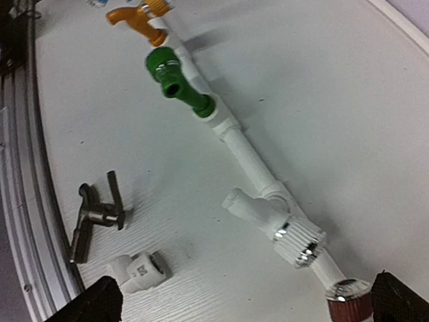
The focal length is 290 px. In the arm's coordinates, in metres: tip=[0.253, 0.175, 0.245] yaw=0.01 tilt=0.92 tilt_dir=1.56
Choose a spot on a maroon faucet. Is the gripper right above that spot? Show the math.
Maroon faucet: pixel (348, 316)
Going straight down, the gripper lands at: (243, 284)
Gap right in the image ≈ 0.078 m
Gap up in the image ≈ -0.029 m
Image right, in the arm's axes = (cos(yaw), sin(yaw)) = (cos(0.01), sin(0.01)) = (1.000, 0.010)
Image up, in the arm's axes = (-sin(yaw), cos(yaw)) = (-0.010, 1.000)
Move = gap right × image right + gap up × image up = 0.078 × (1.000, 0.010) + (-0.029) × (-0.010, 1.000) = (0.078, -0.028) m
New position = tip + move = (0.253, 0.175) + (0.078, -0.028) = (0.331, 0.147) m
Length of the move = √(0.078² + (-0.028)²) = 0.083 m
Lined up (within 0.02 m)? 0.083 ≥ 0.02, so no
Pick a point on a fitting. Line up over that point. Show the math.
Fitting: pixel (138, 268)
Going straight down, the gripper lands at: (243, 284)
Gap right in the image ≈ -0.117 m
Gap up in the image ≈ 0.012 m
Image right, in the arm's axes = (cos(yaw), sin(yaw)) = (cos(0.01), sin(0.01)) = (1.000, 0.010)
Image up, in the arm's axes = (-sin(yaw), cos(yaw)) = (-0.010, 1.000)
Move = gap right × image right + gap up × image up = -0.117 × (1.000, 0.010) + 0.012 × (-0.010, 1.000) = (-0.117, 0.011) m
New position = tip + move = (0.253, 0.175) + (-0.117, 0.011) = (0.136, 0.186) m
Length of the move = √((-0.117)² + 0.011²) = 0.118 m
Lined up before moving (within 0.02 m)? 0.118 ≥ 0.02, so no
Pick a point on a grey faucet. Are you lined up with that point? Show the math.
Grey faucet: pixel (95, 217)
Going straight down, the gripper lands at: (243, 284)
Gap right in the image ≈ -0.184 m
Gap up in the image ≈ 0.070 m
Image right, in the arm's axes = (cos(yaw), sin(yaw)) = (cos(0.01), sin(0.01)) = (1.000, 0.010)
Image up, in the arm's axes = (-sin(yaw), cos(yaw)) = (-0.010, 1.000)
Move = gap right × image right + gap up × image up = -0.184 × (1.000, 0.010) + 0.070 × (-0.010, 1.000) = (-0.185, 0.068) m
New position = tip + move = (0.253, 0.175) + (-0.185, 0.068) = (0.068, 0.243) m
Length of the move = √((-0.185)² + 0.068²) = 0.197 m
Lined up (within 0.02 m)? 0.197 ≥ 0.02, so no
